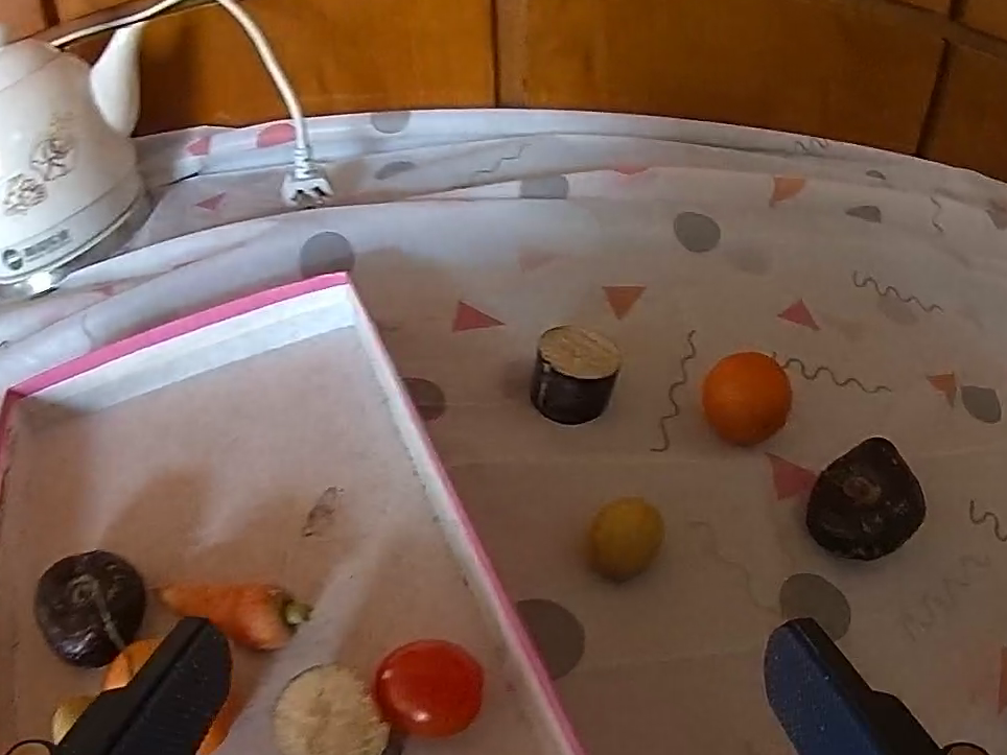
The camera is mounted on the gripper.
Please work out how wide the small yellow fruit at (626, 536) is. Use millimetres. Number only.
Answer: 25
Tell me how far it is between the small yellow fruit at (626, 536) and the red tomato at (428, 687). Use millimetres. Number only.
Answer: 85
